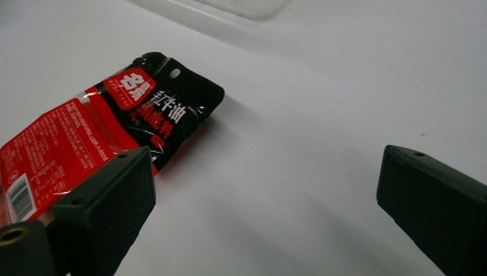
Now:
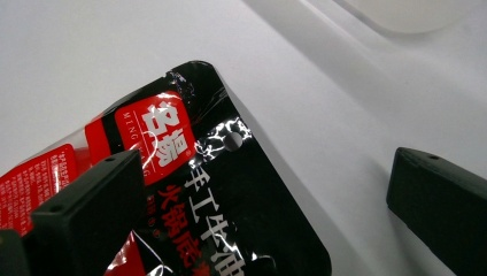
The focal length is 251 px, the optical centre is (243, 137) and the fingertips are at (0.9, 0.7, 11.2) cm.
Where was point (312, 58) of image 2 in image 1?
[217, 37]
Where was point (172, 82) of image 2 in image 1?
[138, 63]
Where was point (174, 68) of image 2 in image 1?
[136, 58]
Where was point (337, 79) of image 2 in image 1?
[232, 43]
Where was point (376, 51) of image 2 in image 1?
[250, 27]
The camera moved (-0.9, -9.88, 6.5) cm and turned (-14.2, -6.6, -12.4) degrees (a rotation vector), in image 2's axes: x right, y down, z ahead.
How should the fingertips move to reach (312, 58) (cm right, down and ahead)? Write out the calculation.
Same point in image 1: (217, 37)
Lens distortion: small
Corrected for the turn = (217, 37) rotated by (14.2, 6.6, 12.4) degrees = (277, -45)
Parallax in y = -45 - 58 = -103 px
Pixels from centre = -45 - 137 = -182 px
Depth = (focal length × move down - pixels from centre × move ahead) / parallax = (251 × (-9.88) - (-182) × 6.5) / (-103) = (-2479.88 - (-1183)) / (-103) = -1296.88 / (-103) = 12.6 cm
Right of the camera = (x - centre x) × depth / focal length = (312 - 243) × 12.6 / 251 = 3.5 cm
Down from the camera = (y - centre y) × depth / focal length = (58 - 137) × 12.6 / 251 = -4.0 cm
Offset = (right, down, depth) - fingertips = (3.5, -4.0, 12.6) - (0.9, 0.7, 11.2) = (2.6, -4.7, 1.4) cm
Between the fingers? no
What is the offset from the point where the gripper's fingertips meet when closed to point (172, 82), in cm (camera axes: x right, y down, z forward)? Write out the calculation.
Same point in image 1: (138, 63)
Lens distortion: small
Corrected for the turn = (138, 63) rotated by (14.2, 6.6, 12.4) degrees = (186, -27)
Parallax in y = -27 - 82 = -109 px
Pixels from centre = -27 - 137 = -164 px
Depth = (focal length × move down - pixels from centre × move ahead) / parallax = (251 × (-9.88) - (-164) × 6.5) / (-109) = (-2479.88 - (-1066)) / (-109) = -1413.88 / (-109) = 13.0 cm
Right of the camera = (x - centre x) × depth / focal length = (172 - 243) × 13.0 / 251 = -3.7 cm
Down from the camera = (y - centre y) × depth / focal length = (82 - 137) × 13.0 / 251 = -2.8 cm
Offset = (right, down, depth) - fingertips = (-3.7, -2.8, 13.0) - (0.9, 0.7, 11.2) = (-4.6, -3.5, 1.8) cm
Between the fingers? no
